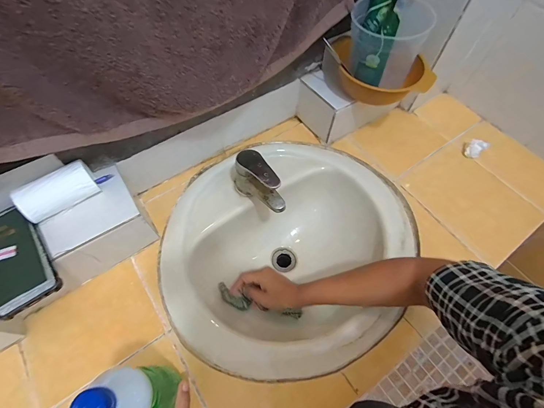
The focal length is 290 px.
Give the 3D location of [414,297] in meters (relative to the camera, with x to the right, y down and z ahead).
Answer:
(0.220, 0.143, 0.449)

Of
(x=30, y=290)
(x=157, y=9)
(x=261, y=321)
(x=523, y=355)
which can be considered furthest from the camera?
(x=261, y=321)

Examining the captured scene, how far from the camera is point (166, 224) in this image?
58.5cm

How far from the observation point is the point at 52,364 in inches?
18.21

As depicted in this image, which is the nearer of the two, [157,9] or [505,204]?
[157,9]

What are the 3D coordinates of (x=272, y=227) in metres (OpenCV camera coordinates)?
(0.000, 0.058, 0.717)

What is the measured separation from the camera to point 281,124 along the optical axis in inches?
28.37

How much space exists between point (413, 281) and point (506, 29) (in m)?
0.657

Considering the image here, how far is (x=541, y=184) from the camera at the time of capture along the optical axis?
641 millimetres

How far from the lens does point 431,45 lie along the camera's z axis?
74.2 cm

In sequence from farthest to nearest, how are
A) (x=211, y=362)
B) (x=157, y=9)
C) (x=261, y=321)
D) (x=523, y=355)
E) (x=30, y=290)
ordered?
(x=261, y=321)
(x=211, y=362)
(x=30, y=290)
(x=157, y=9)
(x=523, y=355)

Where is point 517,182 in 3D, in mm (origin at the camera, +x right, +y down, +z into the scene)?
(545, -47, 649)

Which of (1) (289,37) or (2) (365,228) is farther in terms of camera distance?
(2) (365,228)

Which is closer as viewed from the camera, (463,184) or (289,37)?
(289,37)

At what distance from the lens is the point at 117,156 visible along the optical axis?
1.672 ft

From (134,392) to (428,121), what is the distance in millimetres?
798

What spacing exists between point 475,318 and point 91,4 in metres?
0.485

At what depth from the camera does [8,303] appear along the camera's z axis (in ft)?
1.246

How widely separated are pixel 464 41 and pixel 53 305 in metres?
1.114

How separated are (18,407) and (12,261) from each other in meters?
0.226

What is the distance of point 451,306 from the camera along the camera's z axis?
33.9 centimetres

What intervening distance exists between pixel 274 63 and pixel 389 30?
19.4 cm

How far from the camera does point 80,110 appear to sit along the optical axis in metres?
0.366
